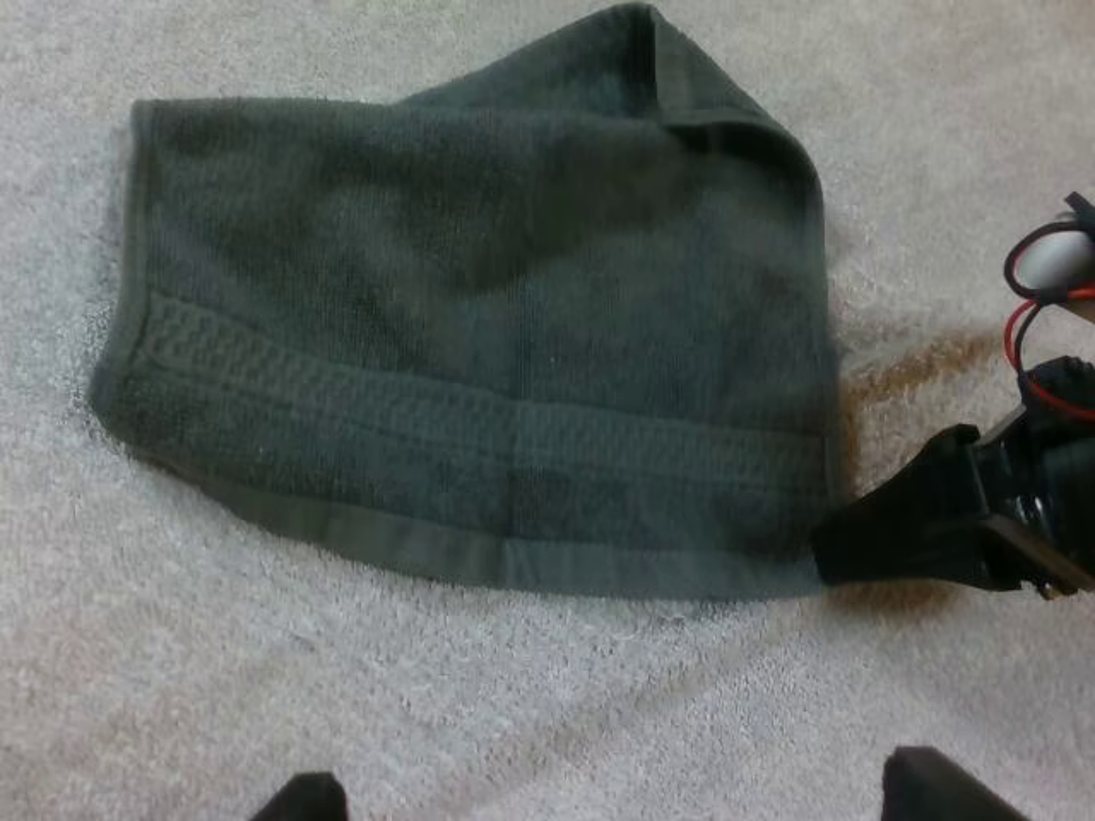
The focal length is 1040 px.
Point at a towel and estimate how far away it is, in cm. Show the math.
Location: (479, 342)
Opposite edges: (118, 301), (827, 301)
Size in the image = 827 − 118 = 709 px
Real size ≈ 26.4 cm
Distance = focal length × real size ÷ size in the image = 1040 × 26.4 ÷ 709 = 38.7 cm
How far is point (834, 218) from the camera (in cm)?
44.8
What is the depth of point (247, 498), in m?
0.33
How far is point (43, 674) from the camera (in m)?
0.30
